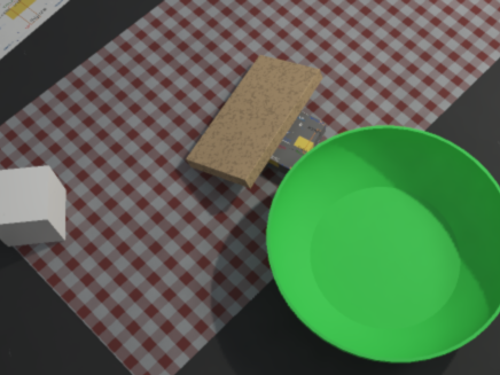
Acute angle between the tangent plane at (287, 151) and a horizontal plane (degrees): 0°
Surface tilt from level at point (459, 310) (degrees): 39°
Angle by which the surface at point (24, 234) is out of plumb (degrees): 0°
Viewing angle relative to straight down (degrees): 25°
